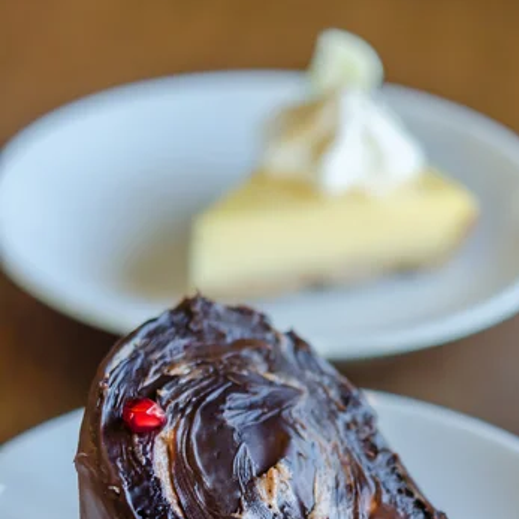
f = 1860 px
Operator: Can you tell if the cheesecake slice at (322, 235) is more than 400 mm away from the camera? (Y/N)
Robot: Y.
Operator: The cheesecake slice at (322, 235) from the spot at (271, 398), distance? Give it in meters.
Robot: ~0.186 m
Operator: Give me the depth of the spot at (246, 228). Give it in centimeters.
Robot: Maybe 57.8 cm.
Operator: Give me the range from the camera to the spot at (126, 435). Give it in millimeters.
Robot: Looks like 381 mm.
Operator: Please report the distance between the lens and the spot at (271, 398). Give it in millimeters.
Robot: Its depth is about 407 mm.
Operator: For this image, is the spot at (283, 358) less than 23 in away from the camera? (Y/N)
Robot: Y.
